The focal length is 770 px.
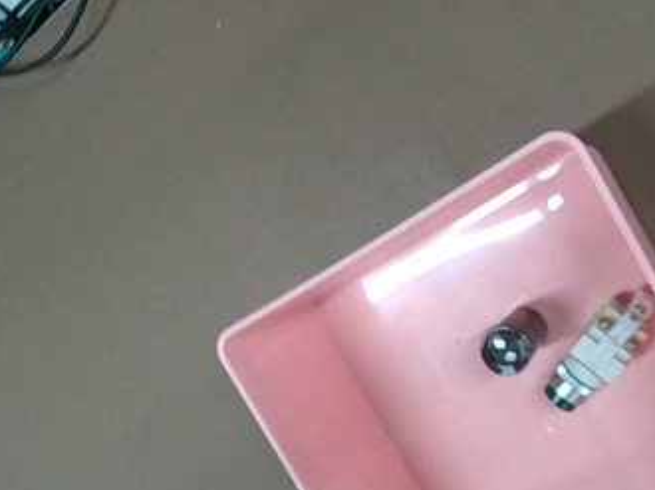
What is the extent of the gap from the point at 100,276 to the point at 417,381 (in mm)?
262

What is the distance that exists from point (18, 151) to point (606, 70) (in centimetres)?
43.9

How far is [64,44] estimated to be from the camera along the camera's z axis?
58.6 centimetres

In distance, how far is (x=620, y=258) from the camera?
17.25 inches

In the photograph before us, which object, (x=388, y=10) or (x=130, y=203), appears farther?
(x=130, y=203)

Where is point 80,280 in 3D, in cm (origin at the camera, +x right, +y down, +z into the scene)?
(-18.8, 2.9, 62.0)

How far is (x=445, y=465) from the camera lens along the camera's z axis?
1.679 feet

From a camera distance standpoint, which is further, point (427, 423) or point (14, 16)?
point (14, 16)

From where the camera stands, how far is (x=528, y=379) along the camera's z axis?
47.6 centimetres

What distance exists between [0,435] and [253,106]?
1.250 ft

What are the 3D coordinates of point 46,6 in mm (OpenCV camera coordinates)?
(-196, -168, 582)

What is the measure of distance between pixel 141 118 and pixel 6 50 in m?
0.123

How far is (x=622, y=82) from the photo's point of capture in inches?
16.71

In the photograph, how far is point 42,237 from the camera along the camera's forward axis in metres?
0.629

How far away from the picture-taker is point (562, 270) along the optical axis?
455 millimetres

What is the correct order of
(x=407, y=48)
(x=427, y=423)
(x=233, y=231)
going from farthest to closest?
(x=233, y=231)
(x=427, y=423)
(x=407, y=48)

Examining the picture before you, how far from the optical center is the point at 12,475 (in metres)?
0.694
